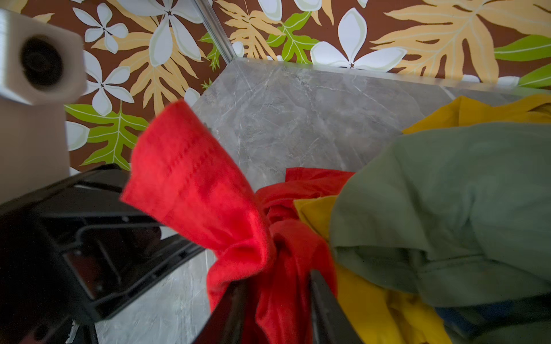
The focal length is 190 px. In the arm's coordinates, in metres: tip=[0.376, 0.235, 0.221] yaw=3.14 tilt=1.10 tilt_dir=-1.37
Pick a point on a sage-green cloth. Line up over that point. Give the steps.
Sage-green cloth: pixel (444, 207)
Going straight down, the gripper lands at: (272, 281)
Offset right in the picture: about 0.108 m
Offset up in the picture: about 0.047 m
Picture right, in the arm's axes = (cos(yaw), sin(yaw)) = (cos(3.14), sin(3.14)) = (-1.000, 0.002)
Picture up, in the arm's axes = (-sin(yaw), cos(yaw)) = (-0.002, -1.000)
Move = offset right * picture right + offset up * picture up = 0.108 * (-1.000, 0.002) + 0.047 * (-0.002, -1.000) = (-0.108, -0.047) m
New position = tip + move = (0.376, 0.235) + (-0.108, -0.047) = (0.268, 0.188) m
Distance to move = sqrt((-0.108)^2 + (-0.047)^2) = 0.118 m
Lined up before moving (within 0.02 m)? 0.118 >= 0.02, so no
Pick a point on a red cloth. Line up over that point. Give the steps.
Red cloth: pixel (188, 185)
Going straight down, the gripper lands at: (272, 281)
Offset right in the picture: about -0.009 m
Offset up in the picture: about 0.022 m
Picture right, in the arm's axes = (cos(yaw), sin(yaw)) = (cos(3.14), sin(3.14)) = (-1.000, 0.002)
Picture up, in the arm's axes = (-sin(yaw), cos(yaw)) = (-0.002, -1.000)
Move = offset right * picture right + offset up * picture up = -0.009 * (-1.000, 0.002) + 0.022 * (-0.002, -1.000) = (0.009, -0.022) m
New position = tip + move = (0.376, 0.235) + (0.009, -0.022) = (0.385, 0.213) m
Distance to move = sqrt(0.009^2 + (-0.022)^2) = 0.024 m
Lined up before moving (within 0.02 m)? 0.024 >= 0.02, so no
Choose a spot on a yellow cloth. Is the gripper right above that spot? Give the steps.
Yellow cloth: pixel (465, 111)
Going straight down, the gripper lands at: (272, 281)
Offset right in the picture: about 0.239 m
Offset up in the picture: about 0.218 m
Picture right, in the arm's axes = (cos(yaw), sin(yaw)) = (cos(3.14), sin(3.14)) = (-1.000, 0.002)
Picture up, in the arm's axes = (-sin(yaw), cos(yaw)) = (-0.002, -1.000)
Move = offset right * picture right + offset up * picture up = 0.239 * (-1.000, 0.002) + 0.218 * (-0.002, -1.000) = (-0.239, -0.218) m
New position = tip + move = (0.376, 0.235) + (-0.239, -0.218) = (0.137, 0.017) m
Distance to move = sqrt((-0.239)^2 + (-0.218)^2) = 0.323 m
Lined up (within 0.02 m)? 0.323 >= 0.02, so no
